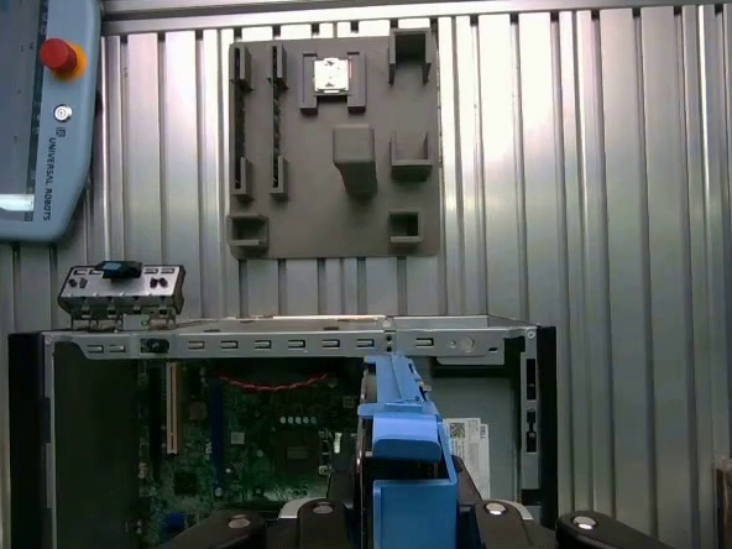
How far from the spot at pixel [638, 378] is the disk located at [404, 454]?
approx. 43.0 cm

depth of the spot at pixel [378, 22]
approx. 49.5 cm

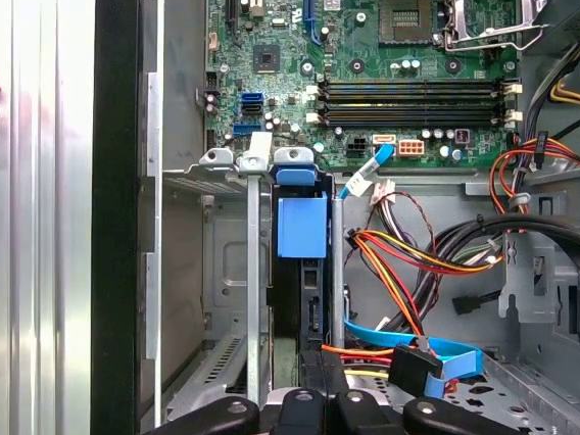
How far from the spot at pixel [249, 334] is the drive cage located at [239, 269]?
approx. 15.6 cm

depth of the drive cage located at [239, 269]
approx. 33.5 cm

